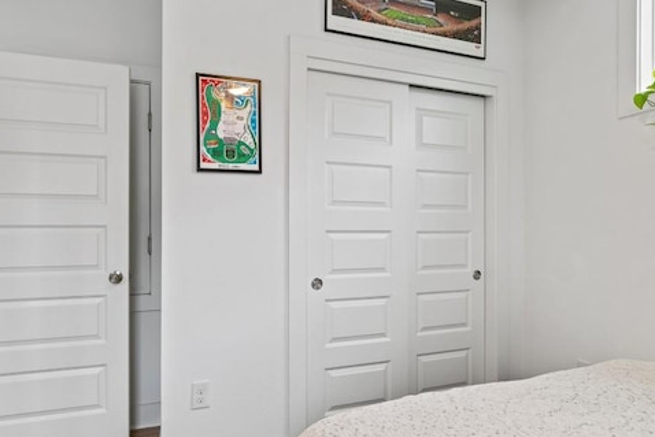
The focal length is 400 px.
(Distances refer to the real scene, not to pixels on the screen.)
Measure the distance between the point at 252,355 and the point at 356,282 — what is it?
65cm

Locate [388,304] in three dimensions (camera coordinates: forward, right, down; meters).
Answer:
(2.22, 0.34, 0.48)

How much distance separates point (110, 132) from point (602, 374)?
2471 mm

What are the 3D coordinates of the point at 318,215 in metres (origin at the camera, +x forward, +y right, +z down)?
(2.10, -0.04, -0.01)

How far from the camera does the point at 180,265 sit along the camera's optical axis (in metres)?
1.85

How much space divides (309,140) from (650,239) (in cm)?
167

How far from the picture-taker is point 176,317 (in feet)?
6.01

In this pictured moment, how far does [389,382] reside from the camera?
2197mm

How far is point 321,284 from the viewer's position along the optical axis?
6.86 feet

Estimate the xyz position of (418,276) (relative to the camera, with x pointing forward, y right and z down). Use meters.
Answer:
(2.35, 0.54, 0.34)

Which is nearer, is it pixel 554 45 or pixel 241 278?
pixel 241 278

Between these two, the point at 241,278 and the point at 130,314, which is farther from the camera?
the point at 130,314

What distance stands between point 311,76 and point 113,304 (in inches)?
63.0

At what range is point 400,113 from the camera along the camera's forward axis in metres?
2.28

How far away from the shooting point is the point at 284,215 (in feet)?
6.63

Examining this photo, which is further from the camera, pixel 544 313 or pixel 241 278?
pixel 544 313

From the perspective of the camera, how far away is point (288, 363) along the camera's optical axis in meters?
1.98

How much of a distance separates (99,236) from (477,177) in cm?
220

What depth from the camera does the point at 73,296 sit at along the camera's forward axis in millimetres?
2106

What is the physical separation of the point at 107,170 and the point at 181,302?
867mm

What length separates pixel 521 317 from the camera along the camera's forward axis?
2494mm
